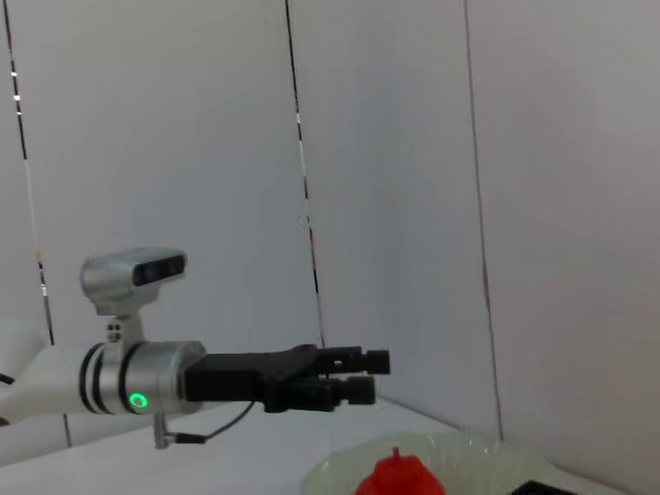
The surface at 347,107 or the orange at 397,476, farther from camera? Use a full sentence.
Given the surface at 347,107 and the orange at 397,476, the farther one from the lens is the surface at 347,107.
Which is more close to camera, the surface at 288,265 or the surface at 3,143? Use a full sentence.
Depth-wise, of the surface at 288,265 and the surface at 3,143, the nearer is the surface at 3,143.
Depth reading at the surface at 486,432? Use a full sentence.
Measured from the camera, the surface at 486,432 is 28.8 inches away.
